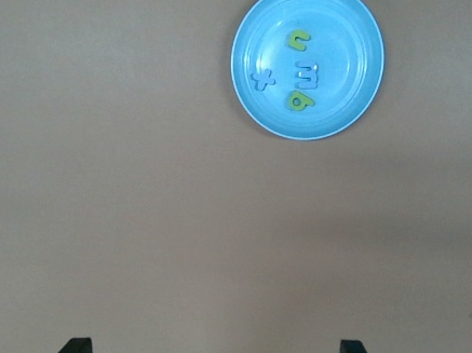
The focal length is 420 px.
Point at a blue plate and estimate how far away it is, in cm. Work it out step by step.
Position in the image: (307, 52)
Endpoints: (231, 60), (382, 60)
Size in the image = 382 − 231 = 151 px
Actual size ≈ 19.7 cm
Depth = focal length × actual size ÷ size in the image = 420 × 19.7 ÷ 151 = 54.8 cm
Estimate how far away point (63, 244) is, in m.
0.654
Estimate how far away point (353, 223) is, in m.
0.624
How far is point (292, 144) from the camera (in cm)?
59.9
